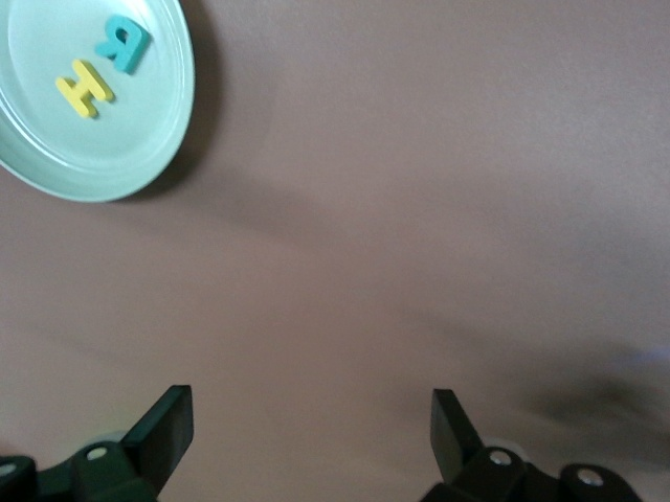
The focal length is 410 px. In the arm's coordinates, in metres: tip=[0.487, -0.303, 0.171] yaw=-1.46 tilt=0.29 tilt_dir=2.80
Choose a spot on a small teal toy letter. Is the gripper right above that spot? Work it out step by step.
Small teal toy letter: at (127, 44)
Where the gripper would land: (352, 258)
Gap right in the picture ≈ -0.155 m
Gap up in the picture ≈ 0.161 m
Picture right, in the arm's axes = (cos(yaw), sin(yaw)) = (cos(-1.46), sin(-1.46)) = (0.111, -0.994)
Picture up, in the arm's axes = (-sin(yaw), cos(yaw)) = (0.994, 0.111)
Move = gap right × picture right + gap up × picture up = -0.155 × (0.111, -0.994) + 0.161 × (0.994, 0.111) = (0.143, 0.172) m
Goal = tip + move = (0.487, -0.303) + (0.143, 0.172) = (0.630, -0.131) m
Distance to move = √(0.143² + 0.172²) = 0.224 m
Lined up (within 0.02 m)? 0.224 ≥ 0.02, so no
